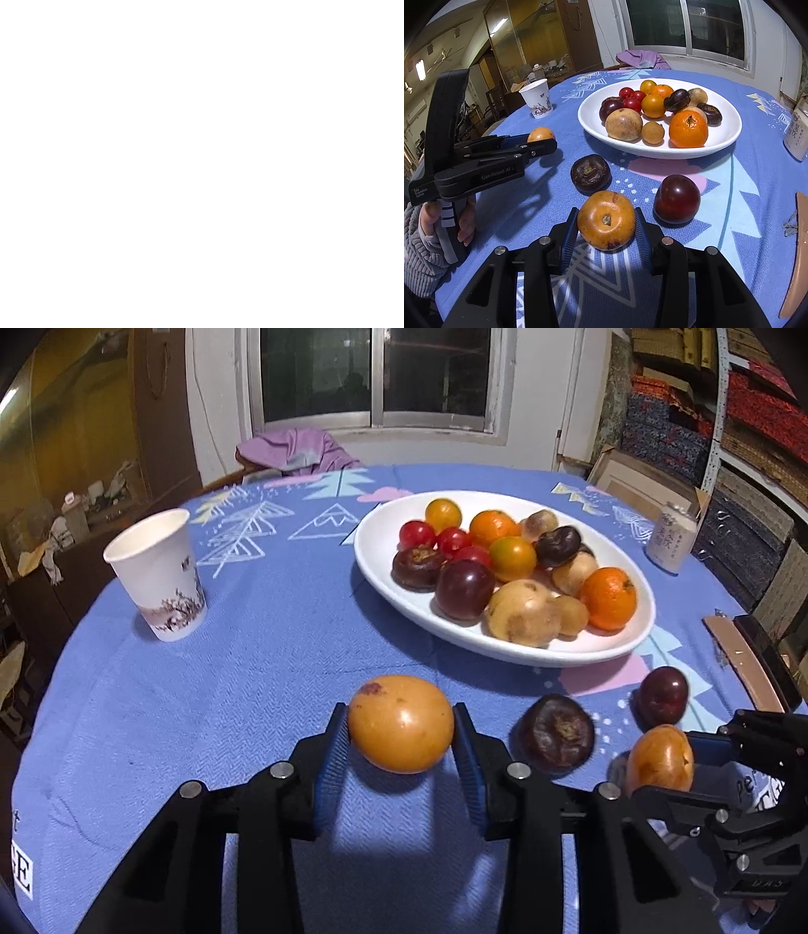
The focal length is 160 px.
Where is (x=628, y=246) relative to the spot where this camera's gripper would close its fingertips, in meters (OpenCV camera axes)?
(0.016, 0.026, -0.011)

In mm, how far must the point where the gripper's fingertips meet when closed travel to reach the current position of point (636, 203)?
32

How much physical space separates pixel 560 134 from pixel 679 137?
19.4cm

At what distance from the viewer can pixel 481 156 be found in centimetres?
10.7

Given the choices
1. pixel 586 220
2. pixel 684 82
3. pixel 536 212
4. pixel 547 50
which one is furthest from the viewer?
pixel 547 50

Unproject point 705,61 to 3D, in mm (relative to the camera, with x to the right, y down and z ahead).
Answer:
(792, -891, 820)

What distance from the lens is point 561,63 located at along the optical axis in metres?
1.22

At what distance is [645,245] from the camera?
0.08 m

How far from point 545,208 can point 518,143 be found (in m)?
0.10

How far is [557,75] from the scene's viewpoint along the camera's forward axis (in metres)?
1.07

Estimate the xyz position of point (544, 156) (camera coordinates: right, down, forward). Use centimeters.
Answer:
(-9.6, -2.4, 22.4)

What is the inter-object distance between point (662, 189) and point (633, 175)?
55mm

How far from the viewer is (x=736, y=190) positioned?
0.410 ft

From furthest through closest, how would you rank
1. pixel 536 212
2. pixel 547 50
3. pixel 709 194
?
pixel 547 50
pixel 536 212
pixel 709 194

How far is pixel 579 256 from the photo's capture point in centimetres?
11.9

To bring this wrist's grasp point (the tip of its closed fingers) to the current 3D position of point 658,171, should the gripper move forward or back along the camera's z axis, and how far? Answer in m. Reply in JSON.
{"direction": "forward", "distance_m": 0.035}

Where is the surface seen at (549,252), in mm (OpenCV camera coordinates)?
(-29, 41, 68)

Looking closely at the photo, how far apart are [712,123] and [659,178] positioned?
133 millimetres

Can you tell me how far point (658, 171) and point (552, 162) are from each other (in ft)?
0.47

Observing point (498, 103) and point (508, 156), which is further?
point (498, 103)

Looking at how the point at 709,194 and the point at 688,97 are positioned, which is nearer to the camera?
the point at 709,194

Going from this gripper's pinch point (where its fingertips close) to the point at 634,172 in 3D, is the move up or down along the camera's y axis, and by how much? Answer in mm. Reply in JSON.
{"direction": "up", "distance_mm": 36}

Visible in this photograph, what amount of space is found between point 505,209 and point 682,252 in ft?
0.65

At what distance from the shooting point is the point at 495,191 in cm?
19.3

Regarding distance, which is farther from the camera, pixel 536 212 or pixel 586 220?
pixel 536 212

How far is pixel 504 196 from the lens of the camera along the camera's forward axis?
0.18 m

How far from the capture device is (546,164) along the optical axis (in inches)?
8.23
